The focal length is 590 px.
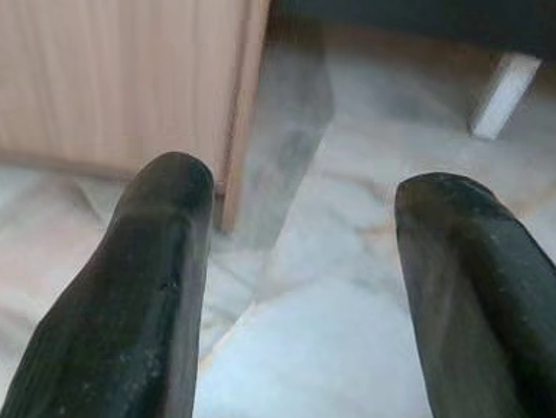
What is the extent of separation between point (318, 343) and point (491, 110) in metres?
0.446

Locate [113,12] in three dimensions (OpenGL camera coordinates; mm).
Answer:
(-142, 169, -489)

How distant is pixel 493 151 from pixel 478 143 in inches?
0.93

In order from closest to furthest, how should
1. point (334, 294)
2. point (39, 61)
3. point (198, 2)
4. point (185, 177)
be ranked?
1. point (185, 177)
2. point (198, 2)
3. point (39, 61)
4. point (334, 294)

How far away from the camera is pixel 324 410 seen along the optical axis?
621 mm

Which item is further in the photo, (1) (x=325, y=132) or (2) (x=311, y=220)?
(1) (x=325, y=132)

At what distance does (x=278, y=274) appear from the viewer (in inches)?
28.04

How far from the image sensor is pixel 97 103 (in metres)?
0.576

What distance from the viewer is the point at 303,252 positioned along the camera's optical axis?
73.7 cm

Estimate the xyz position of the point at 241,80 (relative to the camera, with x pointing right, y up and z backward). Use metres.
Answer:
(-0.034, 0.119, -0.537)

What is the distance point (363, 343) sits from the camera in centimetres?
67.4

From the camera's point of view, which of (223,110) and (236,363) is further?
(236,363)

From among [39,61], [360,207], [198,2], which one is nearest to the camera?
[198,2]

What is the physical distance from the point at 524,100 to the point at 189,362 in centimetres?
103.0

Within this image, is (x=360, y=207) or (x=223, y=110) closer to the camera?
(x=223, y=110)

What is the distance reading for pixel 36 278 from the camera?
2.158ft

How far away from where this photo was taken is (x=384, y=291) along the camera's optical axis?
72.1 centimetres

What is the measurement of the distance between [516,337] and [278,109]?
83.8cm

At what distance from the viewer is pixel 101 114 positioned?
58.8cm

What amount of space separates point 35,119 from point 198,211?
22.63 inches

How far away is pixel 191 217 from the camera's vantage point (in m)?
0.082

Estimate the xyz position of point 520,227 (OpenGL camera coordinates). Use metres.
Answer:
(0.032, -0.002, -0.079)

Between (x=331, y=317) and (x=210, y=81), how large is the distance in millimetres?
308
